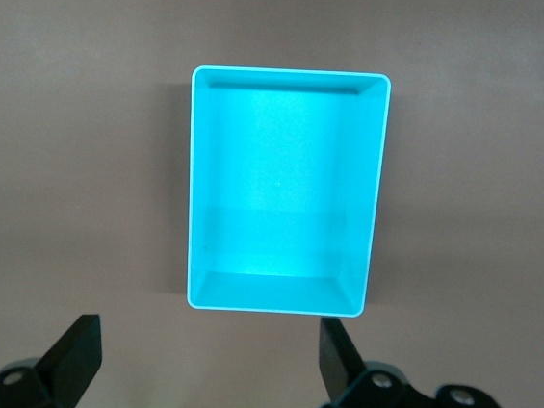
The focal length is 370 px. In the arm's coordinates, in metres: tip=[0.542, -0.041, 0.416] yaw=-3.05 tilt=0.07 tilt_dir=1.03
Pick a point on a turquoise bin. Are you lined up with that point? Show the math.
Turquoise bin: pixel (288, 140)
Where the gripper would land: (239, 182)
Error right in the picture: about 0.073 m
Error up in the picture: about 0.062 m
Picture right, in the arm's axes = (cos(yaw), sin(yaw)) = (cos(-3.05), sin(-3.05)) = (-0.996, -0.091)
Picture up, in the arm's axes = (-sin(yaw), cos(yaw)) = (0.091, -0.996)
Move = error right * picture right + error up * picture up = 0.073 * (-0.996, -0.091) + 0.062 * (0.091, -0.996) = (-0.067, -0.068) m
Target = tip + move = (0.542, -0.041) + (-0.067, -0.068) = (0.475, -0.109) m
Length of the move = sqrt((-0.067)^2 + (-0.068)^2) = 0.095 m
Lined up (within 0.02 m)? 0.095 >= 0.02, so no
